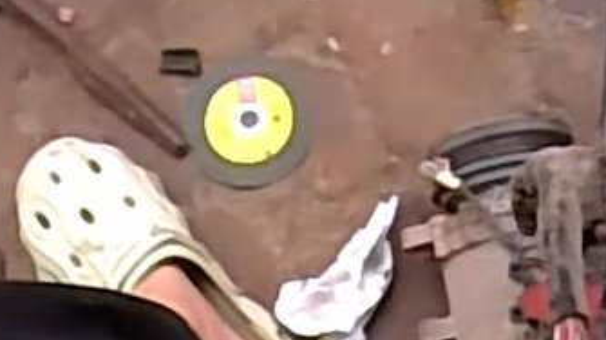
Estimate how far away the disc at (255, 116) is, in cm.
94.7
